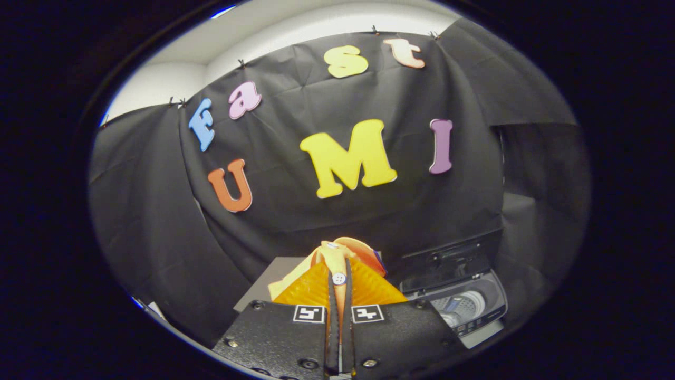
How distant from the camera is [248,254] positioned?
88.0 cm

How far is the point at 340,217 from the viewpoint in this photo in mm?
763

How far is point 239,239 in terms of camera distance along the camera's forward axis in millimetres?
821

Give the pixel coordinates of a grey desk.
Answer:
(263, 285)

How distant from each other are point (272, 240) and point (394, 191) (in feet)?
2.263

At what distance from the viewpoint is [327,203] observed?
29.13 inches

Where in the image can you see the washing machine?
(464,306)

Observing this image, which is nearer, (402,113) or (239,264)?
(402,113)

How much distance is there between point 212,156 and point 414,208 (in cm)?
106.3

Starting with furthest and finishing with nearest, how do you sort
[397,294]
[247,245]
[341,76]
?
1. [247,245]
2. [341,76]
3. [397,294]

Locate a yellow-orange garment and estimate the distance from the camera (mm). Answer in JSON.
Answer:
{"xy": [337, 256], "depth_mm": 135}

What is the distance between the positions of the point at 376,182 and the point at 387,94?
0.423 meters

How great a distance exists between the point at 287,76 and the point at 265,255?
3.560 ft

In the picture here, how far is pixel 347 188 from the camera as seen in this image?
2.308 feet

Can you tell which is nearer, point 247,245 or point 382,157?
point 382,157

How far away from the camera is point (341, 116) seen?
59.4cm

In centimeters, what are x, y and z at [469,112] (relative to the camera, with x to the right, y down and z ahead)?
(59.4, -42.9, 52.8)

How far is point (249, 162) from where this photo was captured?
2.249ft

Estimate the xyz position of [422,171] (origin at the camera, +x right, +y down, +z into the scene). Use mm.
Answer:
(341, -106, 667)

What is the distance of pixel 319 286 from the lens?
95 millimetres
